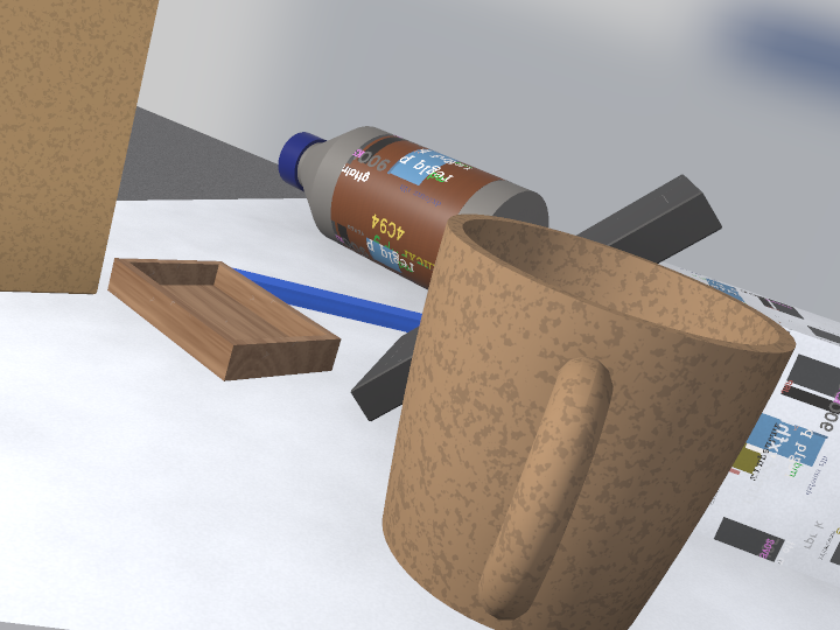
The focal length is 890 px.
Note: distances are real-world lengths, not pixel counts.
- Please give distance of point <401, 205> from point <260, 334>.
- ~130mm.
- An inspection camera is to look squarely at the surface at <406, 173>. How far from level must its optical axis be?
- ~41 deg.
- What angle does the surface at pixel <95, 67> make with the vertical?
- ~0 deg.
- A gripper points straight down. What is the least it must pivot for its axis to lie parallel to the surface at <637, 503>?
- ~6 deg.
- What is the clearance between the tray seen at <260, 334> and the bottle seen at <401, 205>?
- ~100mm.
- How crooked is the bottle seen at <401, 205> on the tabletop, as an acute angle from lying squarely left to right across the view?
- ~39 deg.
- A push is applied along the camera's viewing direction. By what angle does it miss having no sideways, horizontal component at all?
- ~74 deg.
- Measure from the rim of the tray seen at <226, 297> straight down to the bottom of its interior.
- ~8mm.
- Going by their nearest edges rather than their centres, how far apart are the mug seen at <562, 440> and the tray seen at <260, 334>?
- ~63mm.
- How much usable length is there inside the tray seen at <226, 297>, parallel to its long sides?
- ~62mm.
